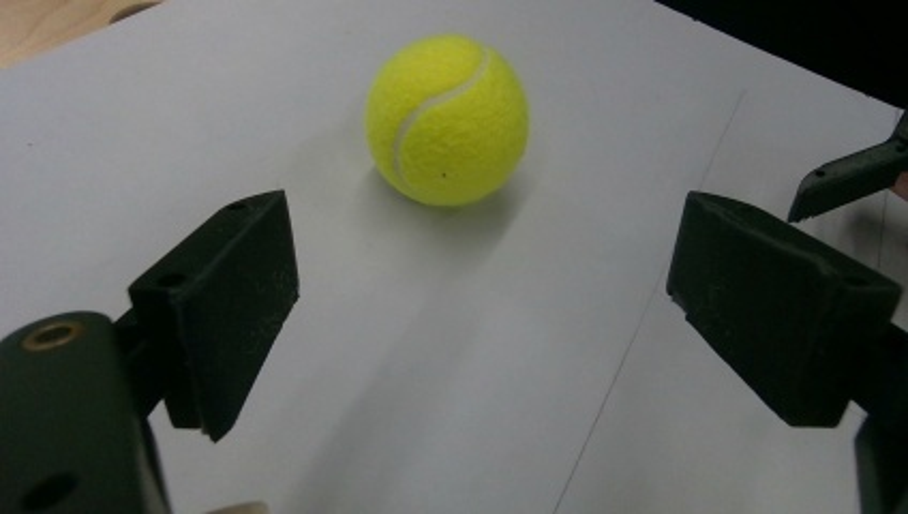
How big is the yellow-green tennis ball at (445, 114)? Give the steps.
Physical size ≈ 6.2 cm
Endpoints: (426, 38), (467, 202)
Apparent size = √((467 - 426)² + (202 - 38)²) = 169 px
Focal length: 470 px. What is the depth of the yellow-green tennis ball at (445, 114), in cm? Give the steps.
Distance from the camera = focal length × physical size / apparent size = 470 × 6.2 / 169 = 17.2 cm
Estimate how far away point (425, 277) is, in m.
0.189
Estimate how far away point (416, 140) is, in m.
0.164
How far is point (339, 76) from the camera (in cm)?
24.9
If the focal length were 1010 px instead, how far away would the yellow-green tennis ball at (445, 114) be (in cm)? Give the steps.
Distance from the camera = focal length × physical size / apparent size = 1010 × 6.2 / 169 = 37.1 cm
